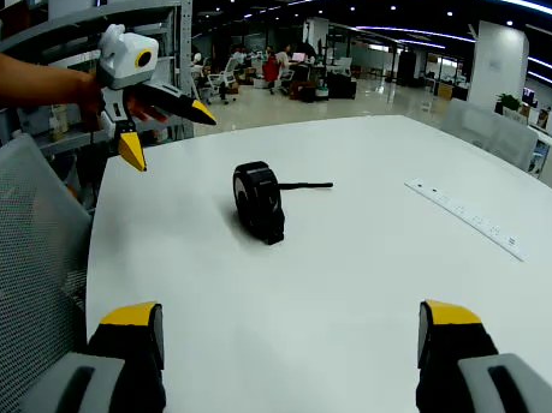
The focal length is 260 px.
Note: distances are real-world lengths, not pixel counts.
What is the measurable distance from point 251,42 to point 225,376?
6201mm

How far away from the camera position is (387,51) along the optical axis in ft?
15.18

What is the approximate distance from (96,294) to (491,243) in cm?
59.0

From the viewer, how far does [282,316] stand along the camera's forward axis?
245 millimetres

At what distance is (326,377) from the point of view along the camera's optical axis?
187 millimetres

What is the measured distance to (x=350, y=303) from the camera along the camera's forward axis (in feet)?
0.84

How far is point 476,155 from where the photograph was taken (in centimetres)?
67.1

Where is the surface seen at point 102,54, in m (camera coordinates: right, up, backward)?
(-0.225, 0.183, -0.222)

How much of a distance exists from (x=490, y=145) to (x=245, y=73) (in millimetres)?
5092

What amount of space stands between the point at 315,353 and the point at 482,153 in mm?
934

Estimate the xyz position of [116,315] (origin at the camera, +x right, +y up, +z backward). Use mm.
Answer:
(-71, -49, -89)

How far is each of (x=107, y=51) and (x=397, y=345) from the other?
1.531ft

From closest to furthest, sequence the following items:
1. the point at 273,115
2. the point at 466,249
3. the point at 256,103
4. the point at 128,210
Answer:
the point at 466,249 → the point at 128,210 → the point at 273,115 → the point at 256,103

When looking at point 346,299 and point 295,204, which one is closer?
point 346,299

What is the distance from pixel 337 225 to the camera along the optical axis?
36.8cm

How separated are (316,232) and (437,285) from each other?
183 mm

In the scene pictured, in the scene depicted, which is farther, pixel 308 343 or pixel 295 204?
pixel 295 204

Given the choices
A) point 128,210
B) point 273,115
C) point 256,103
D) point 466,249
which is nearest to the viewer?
point 466,249

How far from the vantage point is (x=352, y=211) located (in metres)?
0.40

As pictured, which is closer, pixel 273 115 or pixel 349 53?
pixel 273 115

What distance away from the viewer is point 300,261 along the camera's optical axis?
31.1 centimetres

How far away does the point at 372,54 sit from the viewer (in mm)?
4725

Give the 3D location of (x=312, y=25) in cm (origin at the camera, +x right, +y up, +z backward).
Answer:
(77.1, 418.2, -477.9)
